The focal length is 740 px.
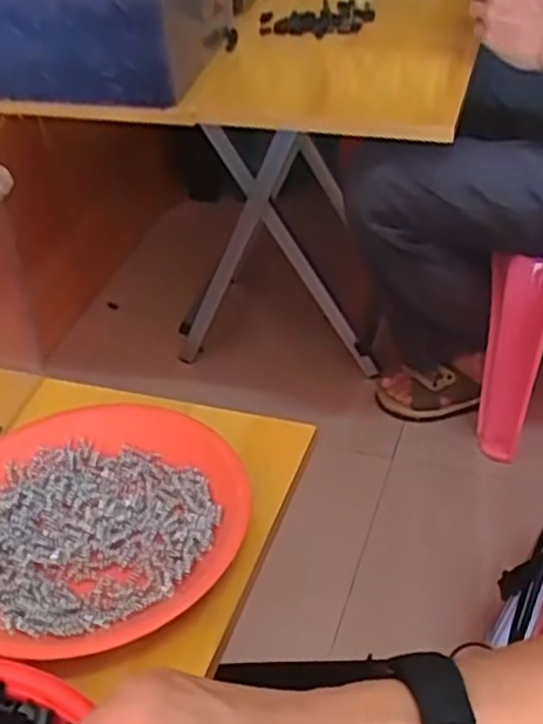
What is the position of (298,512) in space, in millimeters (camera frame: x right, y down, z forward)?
(44, 245, 1158)

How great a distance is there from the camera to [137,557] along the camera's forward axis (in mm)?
446

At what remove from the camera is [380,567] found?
110.1 centimetres

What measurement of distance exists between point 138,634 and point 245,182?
3.035ft

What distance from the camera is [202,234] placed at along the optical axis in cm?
191.4

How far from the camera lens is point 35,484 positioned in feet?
1.644

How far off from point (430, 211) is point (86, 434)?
585 mm

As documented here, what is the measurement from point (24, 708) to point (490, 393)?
948 mm

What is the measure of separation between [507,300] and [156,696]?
0.946 meters

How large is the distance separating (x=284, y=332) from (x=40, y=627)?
4.368 ft

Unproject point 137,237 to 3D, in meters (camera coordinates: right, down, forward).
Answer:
(-0.287, -0.242, 1.826)

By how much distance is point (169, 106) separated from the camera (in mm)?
963

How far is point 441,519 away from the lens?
3.703ft

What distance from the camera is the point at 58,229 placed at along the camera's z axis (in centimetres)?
167.1

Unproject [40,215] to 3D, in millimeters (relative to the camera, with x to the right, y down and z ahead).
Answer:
(-438, -249, 1621)

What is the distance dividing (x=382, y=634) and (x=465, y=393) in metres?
0.438

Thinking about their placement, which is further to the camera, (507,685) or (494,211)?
(494,211)

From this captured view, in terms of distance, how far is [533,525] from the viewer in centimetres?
108.2

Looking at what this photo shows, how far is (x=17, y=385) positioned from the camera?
1.933ft
